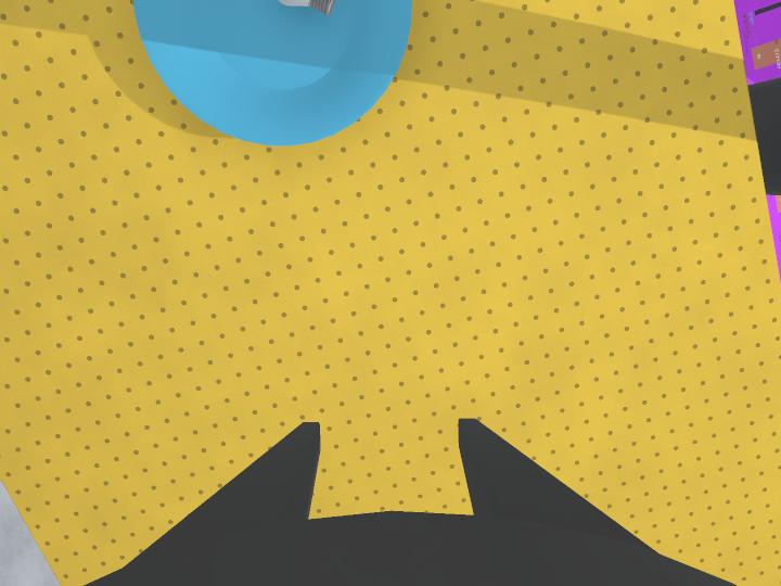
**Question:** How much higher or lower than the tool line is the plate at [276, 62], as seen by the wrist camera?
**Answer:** 12.8 cm up.

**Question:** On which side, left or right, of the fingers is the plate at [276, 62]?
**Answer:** Left.

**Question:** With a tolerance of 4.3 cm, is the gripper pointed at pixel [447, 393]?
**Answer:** No.

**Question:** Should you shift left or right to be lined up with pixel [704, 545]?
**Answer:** Right.

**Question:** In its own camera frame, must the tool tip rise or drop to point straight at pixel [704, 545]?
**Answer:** Down.

